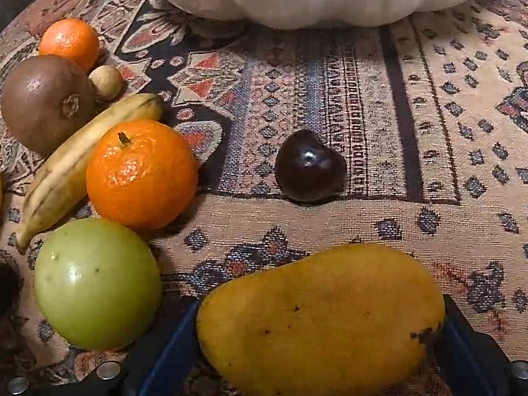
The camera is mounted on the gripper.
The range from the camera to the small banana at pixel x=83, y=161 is 13.2 centimeters.
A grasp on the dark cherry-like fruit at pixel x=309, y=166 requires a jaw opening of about 2.9 centimeters.
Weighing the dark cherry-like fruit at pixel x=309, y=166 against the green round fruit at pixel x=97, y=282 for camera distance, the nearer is the green round fruit.
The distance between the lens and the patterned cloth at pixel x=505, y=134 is 15.5 centimeters.
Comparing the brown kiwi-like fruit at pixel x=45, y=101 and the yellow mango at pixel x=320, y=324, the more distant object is the brown kiwi-like fruit.
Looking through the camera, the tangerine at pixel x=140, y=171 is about 11.4 centimeters away.
